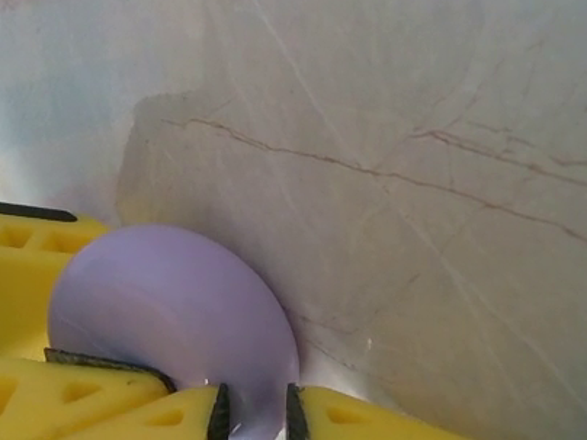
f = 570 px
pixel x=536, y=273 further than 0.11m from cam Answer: no
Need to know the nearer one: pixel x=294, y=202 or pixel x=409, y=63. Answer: pixel x=409, y=63
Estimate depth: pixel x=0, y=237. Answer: 0.122m
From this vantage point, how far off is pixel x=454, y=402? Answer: 0.084m
